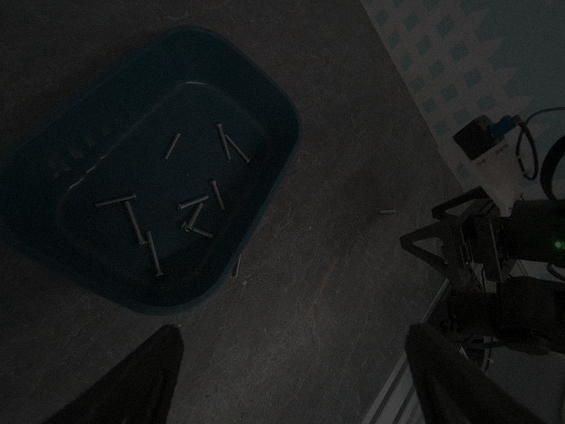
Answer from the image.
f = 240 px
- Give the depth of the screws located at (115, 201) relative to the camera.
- around 22.0 centimeters
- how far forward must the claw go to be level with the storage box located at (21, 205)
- around 8.3 centimeters
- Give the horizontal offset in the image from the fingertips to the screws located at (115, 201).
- left: 16.3 centimeters
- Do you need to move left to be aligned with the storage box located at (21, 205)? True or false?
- true
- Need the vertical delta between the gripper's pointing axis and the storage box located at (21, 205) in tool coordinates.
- up: 1.4 centimeters
